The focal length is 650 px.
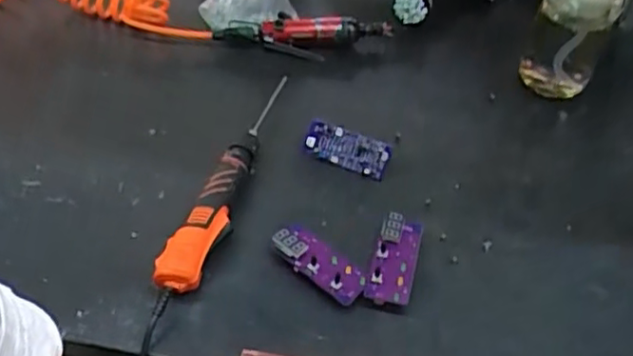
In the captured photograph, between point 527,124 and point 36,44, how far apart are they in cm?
68.8

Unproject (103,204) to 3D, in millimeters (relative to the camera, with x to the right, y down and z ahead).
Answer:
(-252, 31, 768)

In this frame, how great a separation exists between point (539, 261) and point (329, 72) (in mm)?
401

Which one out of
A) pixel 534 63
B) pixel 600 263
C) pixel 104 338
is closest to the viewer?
pixel 104 338

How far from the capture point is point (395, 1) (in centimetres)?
102.5

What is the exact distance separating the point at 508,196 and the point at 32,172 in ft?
1.924

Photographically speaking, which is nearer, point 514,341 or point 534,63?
point 514,341

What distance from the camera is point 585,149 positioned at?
0.870 m

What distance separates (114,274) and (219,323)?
5.64 inches

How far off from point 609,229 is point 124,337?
1.868ft

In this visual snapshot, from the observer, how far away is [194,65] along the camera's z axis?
95.6cm

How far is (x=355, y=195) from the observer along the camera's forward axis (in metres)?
0.807

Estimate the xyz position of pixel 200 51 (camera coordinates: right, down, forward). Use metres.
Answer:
(-0.171, -0.185, 0.959)

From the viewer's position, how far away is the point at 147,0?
93.0cm

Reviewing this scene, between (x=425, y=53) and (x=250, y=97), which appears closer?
(x=250, y=97)

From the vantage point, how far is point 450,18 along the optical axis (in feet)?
3.500

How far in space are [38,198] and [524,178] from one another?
60.1 cm

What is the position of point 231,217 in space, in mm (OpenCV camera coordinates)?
(-98, 45, 751)

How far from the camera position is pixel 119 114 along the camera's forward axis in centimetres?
94.2

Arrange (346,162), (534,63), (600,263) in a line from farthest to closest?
(534,63) → (346,162) → (600,263)

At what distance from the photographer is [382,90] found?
0.929m

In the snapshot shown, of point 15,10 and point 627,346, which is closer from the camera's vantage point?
point 627,346

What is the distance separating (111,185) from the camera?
79.6 cm
